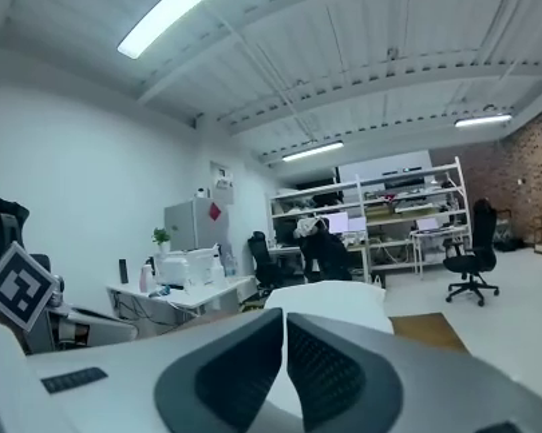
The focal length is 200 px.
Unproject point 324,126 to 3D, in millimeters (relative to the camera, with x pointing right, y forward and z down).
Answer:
(965, 3397, -1653)

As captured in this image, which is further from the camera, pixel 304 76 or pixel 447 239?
pixel 447 239

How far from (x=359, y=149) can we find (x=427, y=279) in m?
2.90

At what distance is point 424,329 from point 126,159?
2530 millimetres

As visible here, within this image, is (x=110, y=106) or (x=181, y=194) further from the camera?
(x=181, y=194)

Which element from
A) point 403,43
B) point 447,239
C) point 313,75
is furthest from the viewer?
point 447,239

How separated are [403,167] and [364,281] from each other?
4.18m

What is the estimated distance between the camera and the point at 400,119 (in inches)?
122.54

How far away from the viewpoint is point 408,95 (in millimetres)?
2388

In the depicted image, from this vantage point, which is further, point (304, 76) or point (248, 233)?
point (248, 233)

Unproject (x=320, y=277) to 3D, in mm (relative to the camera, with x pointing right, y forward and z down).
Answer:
(618, 2424, 770)

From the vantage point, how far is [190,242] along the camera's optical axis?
1.88 m

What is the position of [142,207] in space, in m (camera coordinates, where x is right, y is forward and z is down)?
(-1.337, 1.910, -0.087)

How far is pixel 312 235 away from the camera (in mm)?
2440

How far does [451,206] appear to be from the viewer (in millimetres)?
2918

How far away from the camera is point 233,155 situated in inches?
124.36

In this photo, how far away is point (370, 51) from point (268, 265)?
2999 mm

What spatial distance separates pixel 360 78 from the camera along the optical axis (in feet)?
6.92

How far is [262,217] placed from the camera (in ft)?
13.78

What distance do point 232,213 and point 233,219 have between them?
10.1 cm

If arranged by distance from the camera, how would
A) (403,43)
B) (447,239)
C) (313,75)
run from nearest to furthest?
(403,43) → (313,75) → (447,239)

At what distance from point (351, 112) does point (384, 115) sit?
2.228ft

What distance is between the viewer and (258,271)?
9.763 ft
